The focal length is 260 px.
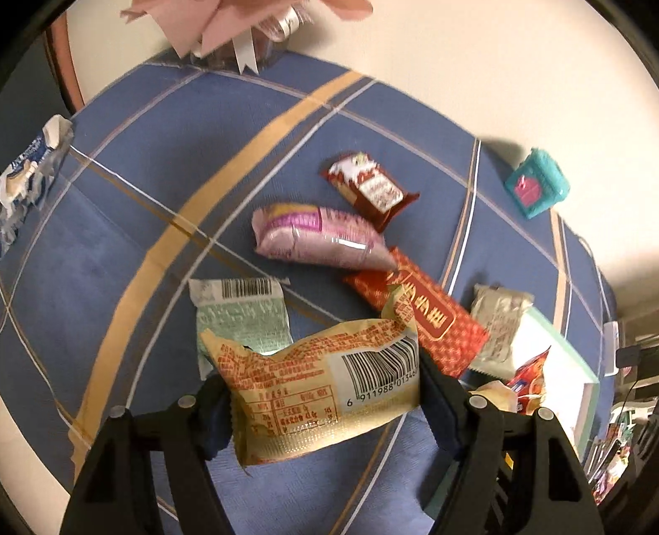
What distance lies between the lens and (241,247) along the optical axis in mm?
197

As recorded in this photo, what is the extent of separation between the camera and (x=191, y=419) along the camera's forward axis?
6.1 cm

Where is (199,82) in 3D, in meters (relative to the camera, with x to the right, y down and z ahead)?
(-0.192, -0.281, 0.272)

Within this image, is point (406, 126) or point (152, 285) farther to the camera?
point (406, 126)

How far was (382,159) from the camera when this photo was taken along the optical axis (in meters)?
0.27

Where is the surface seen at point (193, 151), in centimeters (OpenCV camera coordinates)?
(-14.1, -12.3, 22.2)

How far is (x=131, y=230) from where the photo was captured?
0.18 meters

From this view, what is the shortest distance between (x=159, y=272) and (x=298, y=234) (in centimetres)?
12.0

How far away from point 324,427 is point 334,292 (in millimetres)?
132

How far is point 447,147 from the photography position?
0.31 m

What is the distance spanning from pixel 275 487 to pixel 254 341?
117 mm

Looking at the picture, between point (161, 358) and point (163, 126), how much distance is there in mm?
263

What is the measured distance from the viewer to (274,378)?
2.98 inches

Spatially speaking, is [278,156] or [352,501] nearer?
[352,501]

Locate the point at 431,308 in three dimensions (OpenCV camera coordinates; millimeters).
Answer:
(77, 30, 181)

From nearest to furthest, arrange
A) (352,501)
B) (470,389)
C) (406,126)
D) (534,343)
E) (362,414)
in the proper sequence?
(362,414)
(352,501)
(470,389)
(534,343)
(406,126)

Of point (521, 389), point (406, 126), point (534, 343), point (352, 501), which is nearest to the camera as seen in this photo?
point (352, 501)

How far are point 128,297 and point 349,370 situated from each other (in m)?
0.19

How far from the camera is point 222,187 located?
214mm

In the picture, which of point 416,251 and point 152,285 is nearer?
point 152,285

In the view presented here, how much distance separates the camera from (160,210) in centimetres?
19.3

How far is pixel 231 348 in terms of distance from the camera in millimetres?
84

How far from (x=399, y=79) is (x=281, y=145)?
0.881 ft
